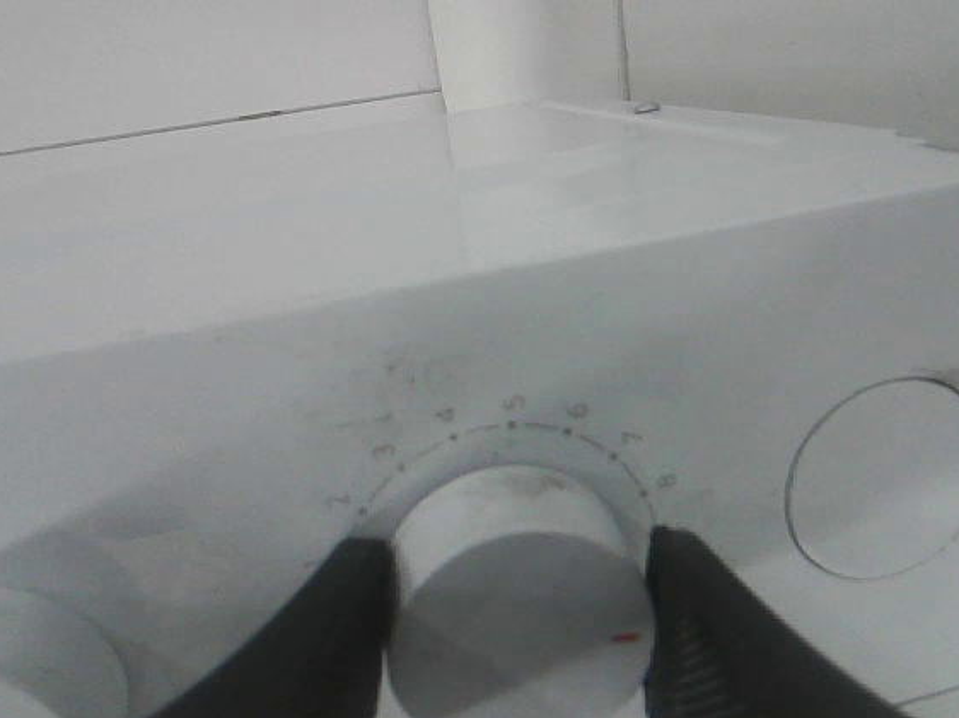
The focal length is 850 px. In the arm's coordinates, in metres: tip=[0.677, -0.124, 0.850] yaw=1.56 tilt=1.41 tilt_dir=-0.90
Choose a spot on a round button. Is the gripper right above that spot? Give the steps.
Round button: at (889, 473)
Spot straight below the gripper: (513, 599)
Offset right in the image ≈ -0.008 m (measured parallel to the ground, though from here the point appears right of the landing spot)
Offset up in the image ≈ -0.002 m
Image right, in the arm's axes = (cos(yaw), sin(yaw)) = (cos(1.56), sin(1.56)) = (0.011, 1.000)
Image up, in the arm's axes = (-sin(yaw), cos(yaw)) = (-1.000, 0.011)
Move = offset right × image right + offset up × image up = -0.008 × (0.011, 1.000) + (-0.002) × (-1.000, 0.011) = (0.002, -0.008) m
New position = tip + move = (0.677, -0.124) + (0.002, -0.008) = (0.679, -0.132) m
Distance to move = √(0.002² + (-0.008)²) = 0.008 m
Lined up (within 0.02 m)? 0.008 < 0.02, so yes
